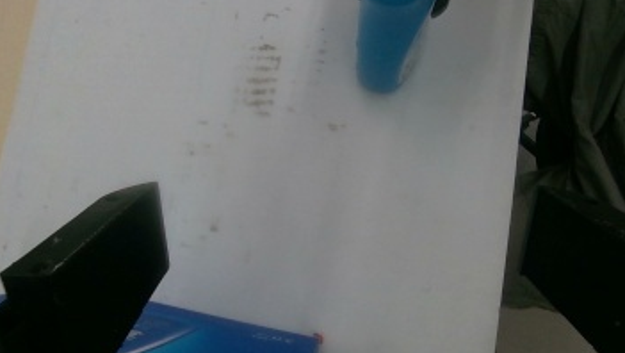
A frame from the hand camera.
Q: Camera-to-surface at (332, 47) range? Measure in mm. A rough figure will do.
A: 371
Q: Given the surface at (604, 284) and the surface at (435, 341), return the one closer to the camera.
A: surface at (604, 284)
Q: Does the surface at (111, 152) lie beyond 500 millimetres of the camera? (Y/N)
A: N.
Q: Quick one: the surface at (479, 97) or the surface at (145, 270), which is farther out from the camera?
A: surface at (479, 97)
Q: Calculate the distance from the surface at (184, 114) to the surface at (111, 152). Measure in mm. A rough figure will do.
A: 84
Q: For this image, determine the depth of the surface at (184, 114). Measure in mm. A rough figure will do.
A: 378
